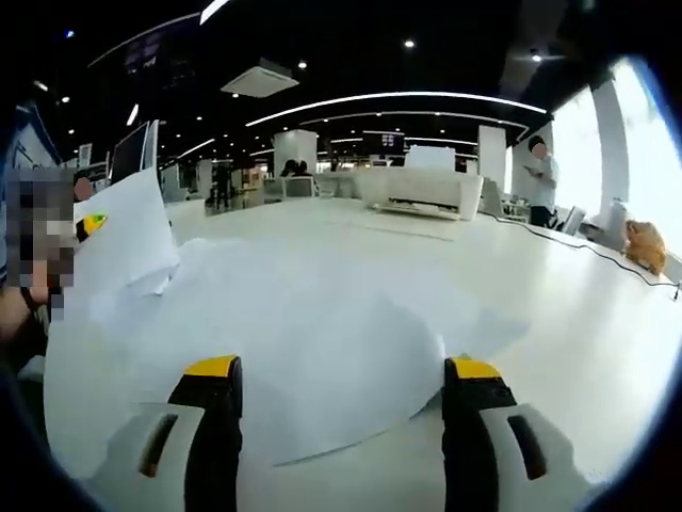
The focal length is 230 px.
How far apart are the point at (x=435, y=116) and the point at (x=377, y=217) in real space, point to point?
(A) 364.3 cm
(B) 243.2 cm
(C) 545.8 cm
C
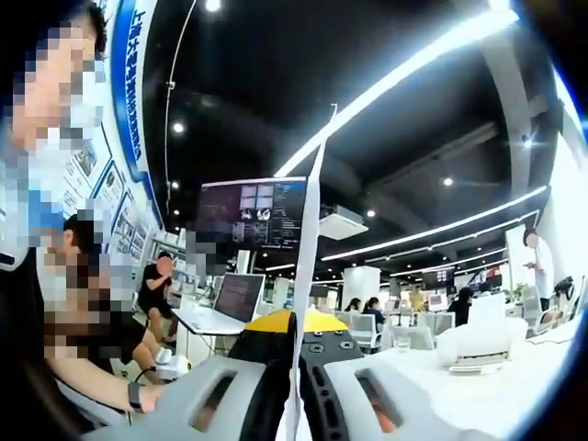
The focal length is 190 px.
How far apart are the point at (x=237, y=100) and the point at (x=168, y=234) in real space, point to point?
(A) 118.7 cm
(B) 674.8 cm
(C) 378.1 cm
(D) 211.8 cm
C
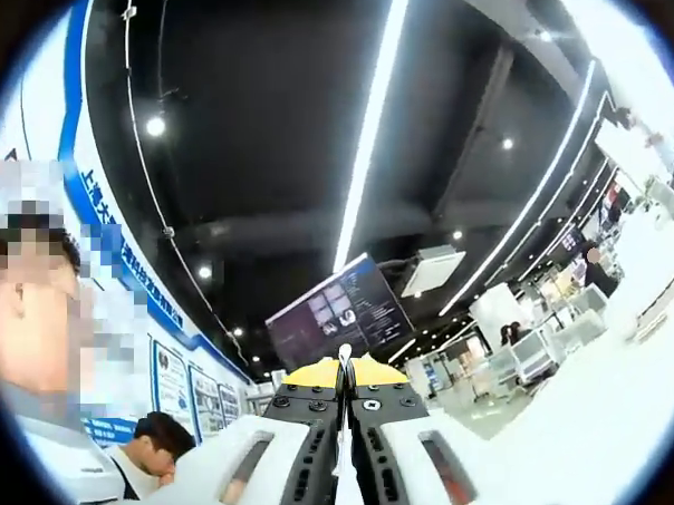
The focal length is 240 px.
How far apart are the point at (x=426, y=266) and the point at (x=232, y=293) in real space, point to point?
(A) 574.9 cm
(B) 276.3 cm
B
